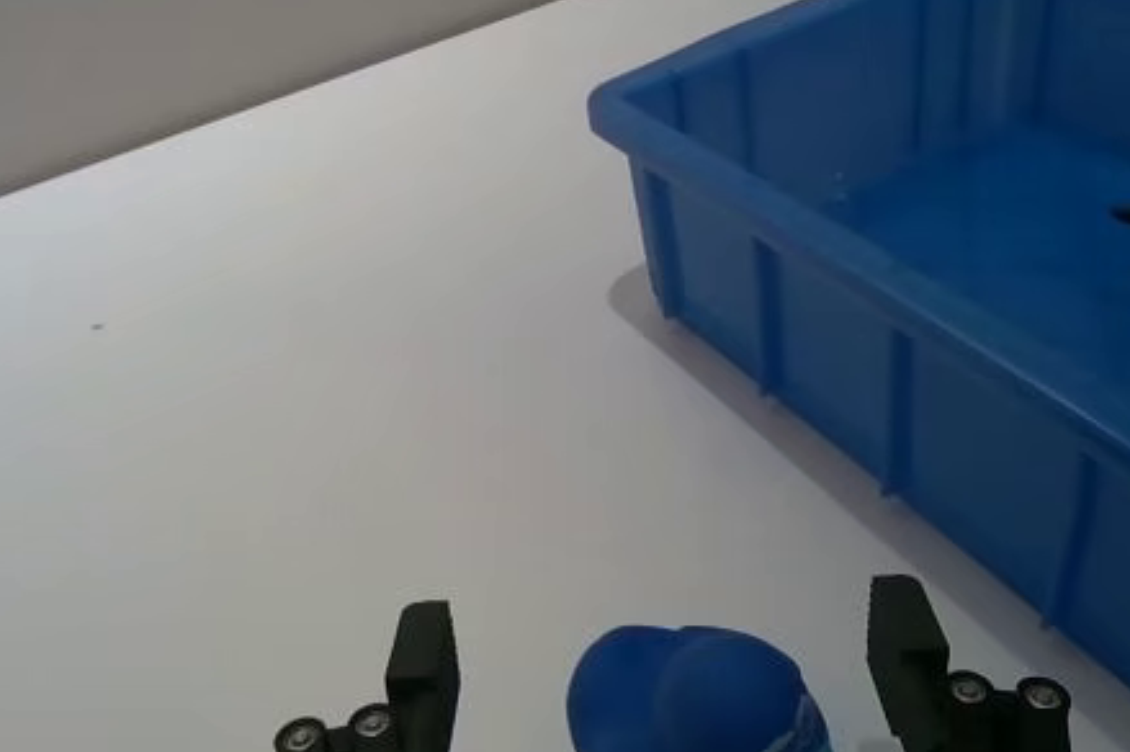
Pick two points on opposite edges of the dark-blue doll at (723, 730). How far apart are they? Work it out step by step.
Physical size ≈ 5.0 cm
Endpoints: (569, 728), (827, 732)
Apparent size = √((827 − 569)² + (732 − 728)²) = 258 px
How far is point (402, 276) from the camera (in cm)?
34.3
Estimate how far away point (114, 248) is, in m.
0.38
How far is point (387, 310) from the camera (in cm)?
32.7
